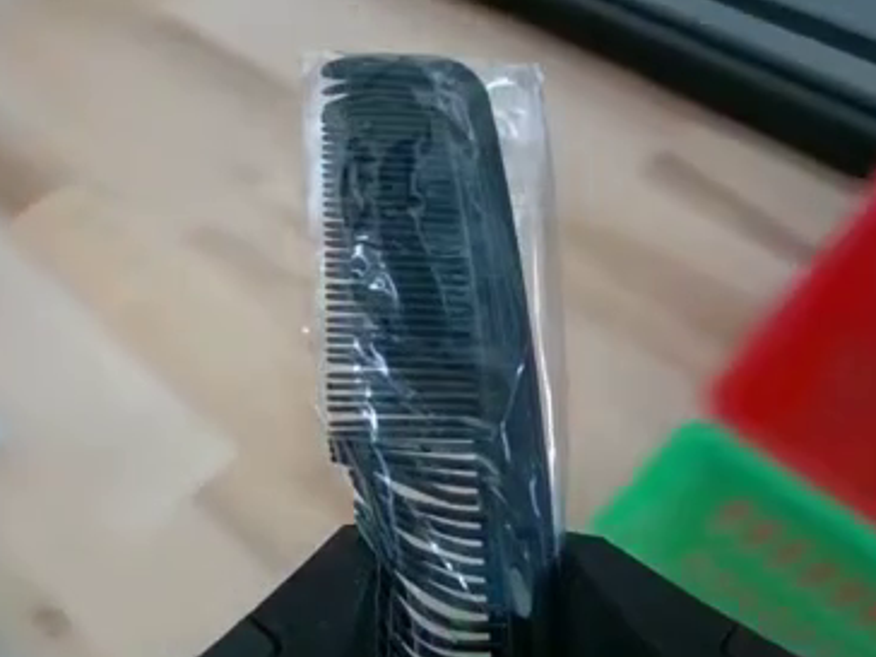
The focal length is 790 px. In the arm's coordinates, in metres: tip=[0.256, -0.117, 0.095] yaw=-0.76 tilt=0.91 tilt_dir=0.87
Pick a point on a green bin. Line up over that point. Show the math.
Green bin: pixel (829, 617)
Going straight down, the gripper lands at: (467, 555)
Error right in the image ≈ 0.083 m
Error up in the image ≈ 0.014 m (measured parallel to the ground, though from here the point appears below the landing spot)
Image right, in the arm's axes = (cos(yaw), sin(yaw)) = (cos(-0.76), sin(-0.76)) = (0.725, -0.689)
Image up, in the arm's axes = (-sin(yaw), cos(yaw)) = (0.689, 0.725)
Move = error right × image right + error up × image up = 0.083 × (0.725, -0.689) + 0.014 × (0.689, 0.725) = (0.070, -0.047) m
New position = tip + move = (0.256, -0.117) + (0.070, -0.047) = (0.326, -0.164) m
Distance to move = √(0.070² + (-0.047)²) = 0.084 m
Lined up before moving (within 0.02 m)? 0.084 ≥ 0.02, so no
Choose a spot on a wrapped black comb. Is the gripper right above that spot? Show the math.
Wrapped black comb: pixel (429, 299)
Going straight down, the gripper lands at: (467, 555)
Error right in the image ≈ -0.004 m
Error up in the image ≈ 0.028 m
Image right, in the arm's axes = (cos(yaw), sin(yaw)) = (cos(-0.76), sin(-0.76)) = (0.725, -0.689)
Image up, in the arm's axes = (-sin(yaw), cos(yaw)) = (0.689, 0.725)
Move = error right × image right + error up × image up = -0.004 × (0.725, -0.689) + 0.028 × (0.689, 0.725) = (0.016, 0.023) m
New position = tip + move = (0.256, -0.117) + (0.016, 0.023) = (0.272, -0.094) m
Distance to move = √(0.016² + 0.023²) = 0.028 m
Lined up (within 0.02 m)? 0.028 ≥ 0.02, so no
